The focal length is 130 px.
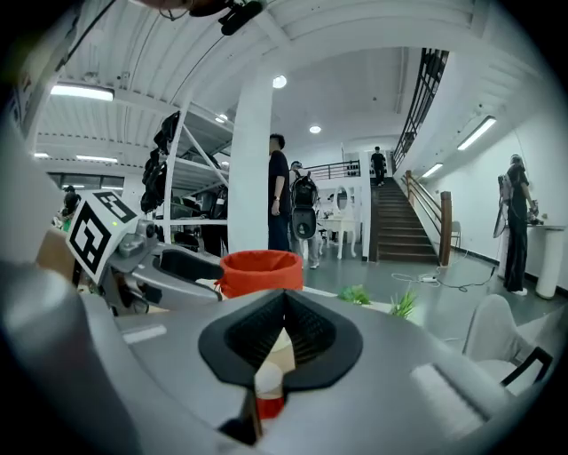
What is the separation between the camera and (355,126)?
491.6cm

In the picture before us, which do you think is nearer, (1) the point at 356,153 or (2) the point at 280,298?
(2) the point at 280,298

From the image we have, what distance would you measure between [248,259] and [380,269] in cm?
217.8

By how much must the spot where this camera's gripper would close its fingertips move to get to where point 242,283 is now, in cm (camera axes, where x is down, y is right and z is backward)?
(4.6, -6.8, -10.3)

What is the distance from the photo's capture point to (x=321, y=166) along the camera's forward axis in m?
6.26

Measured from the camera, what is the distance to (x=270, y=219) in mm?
1309

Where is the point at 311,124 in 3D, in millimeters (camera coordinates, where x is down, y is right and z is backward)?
(-4510, 1135, -5206)

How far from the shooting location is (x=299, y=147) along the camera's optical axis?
6596 mm

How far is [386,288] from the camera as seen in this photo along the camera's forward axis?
4.100 ft

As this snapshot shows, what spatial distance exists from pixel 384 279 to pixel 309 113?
20.098 feet

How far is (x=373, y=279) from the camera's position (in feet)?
4.94

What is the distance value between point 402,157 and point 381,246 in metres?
3.87

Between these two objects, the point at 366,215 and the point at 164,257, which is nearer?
the point at 164,257

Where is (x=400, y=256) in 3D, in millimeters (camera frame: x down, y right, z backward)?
(588, 2094, -1997)

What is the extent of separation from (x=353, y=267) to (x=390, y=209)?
2.37 m

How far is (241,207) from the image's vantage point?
97.2cm

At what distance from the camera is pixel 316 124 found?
5.18 metres

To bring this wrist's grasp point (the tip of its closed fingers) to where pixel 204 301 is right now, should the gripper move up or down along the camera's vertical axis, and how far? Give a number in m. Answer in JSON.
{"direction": "down", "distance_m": 0.026}

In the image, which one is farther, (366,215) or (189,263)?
(366,215)

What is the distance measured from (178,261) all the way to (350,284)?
1744 millimetres

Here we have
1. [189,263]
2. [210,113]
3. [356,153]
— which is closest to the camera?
[189,263]

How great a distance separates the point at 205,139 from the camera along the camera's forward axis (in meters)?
1.10

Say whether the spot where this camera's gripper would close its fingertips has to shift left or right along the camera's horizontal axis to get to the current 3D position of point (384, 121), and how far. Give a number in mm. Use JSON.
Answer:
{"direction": "right", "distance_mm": 4275}

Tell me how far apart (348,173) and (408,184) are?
351.1 centimetres

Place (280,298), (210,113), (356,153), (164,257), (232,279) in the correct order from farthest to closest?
1. (356,153)
2. (210,113)
3. (232,279)
4. (164,257)
5. (280,298)

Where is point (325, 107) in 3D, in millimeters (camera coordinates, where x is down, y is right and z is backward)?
(-4567, 1493, -4124)

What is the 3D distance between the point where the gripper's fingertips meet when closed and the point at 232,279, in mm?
145
